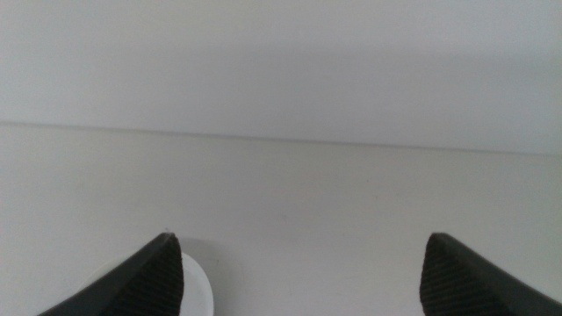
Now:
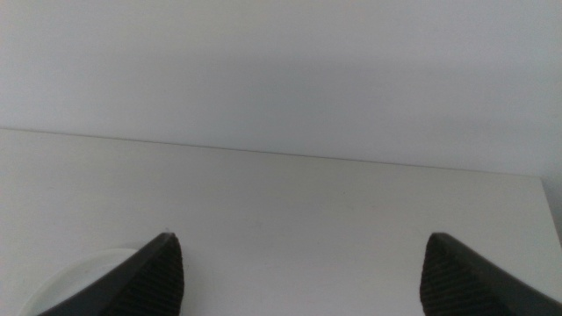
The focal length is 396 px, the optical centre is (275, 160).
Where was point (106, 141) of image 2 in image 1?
[128, 136]
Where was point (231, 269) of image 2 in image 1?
[259, 262]
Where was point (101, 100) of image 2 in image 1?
[120, 97]
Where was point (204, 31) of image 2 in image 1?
[217, 25]
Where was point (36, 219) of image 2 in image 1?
[68, 218]
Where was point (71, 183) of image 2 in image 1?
[98, 181]
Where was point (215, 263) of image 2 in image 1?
[243, 257]
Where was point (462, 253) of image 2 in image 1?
on the gripper
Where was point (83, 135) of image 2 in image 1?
[105, 130]
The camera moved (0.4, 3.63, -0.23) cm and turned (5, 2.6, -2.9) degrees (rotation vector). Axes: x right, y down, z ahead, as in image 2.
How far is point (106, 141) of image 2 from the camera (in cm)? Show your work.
Match in image 1: (128, 136)
Lens distortion: small
Without the rotation = (128, 136) rotated by (-5, -2.6, 2.9) degrees = (108, 162)
Parallax in y = 162 − 141 = 21 px
Pixels from centre = 162 − 160 = 2 px
Depth = (focal length × move down − pixels from centre × move ahead) / parallax = (396 × 3.63 − 2 × (-0.23)) / 21 = (1437.48 − (-0.46)) / 21 = 1437.94 / 21 = 68.5 cm
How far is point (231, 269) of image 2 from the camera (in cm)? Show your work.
Match in image 1: (259, 262)
Lens distortion: small
Without the rotation = (259, 262) rotated by (-5, -2.6, 2.9) degrees = (234, 299)
Parallax in y = 299 − 269 = 30 px
Pixels from centre = 299 − 160 = 139 px
Depth = (focal length × move down − pixels from centre × move ahead) / parallax = (396 × 3.63 − 139 × (-0.23)) / 30 = (1437.48 − (-31.97)) / 30 = 1469.45 / 30 = 49.0 cm
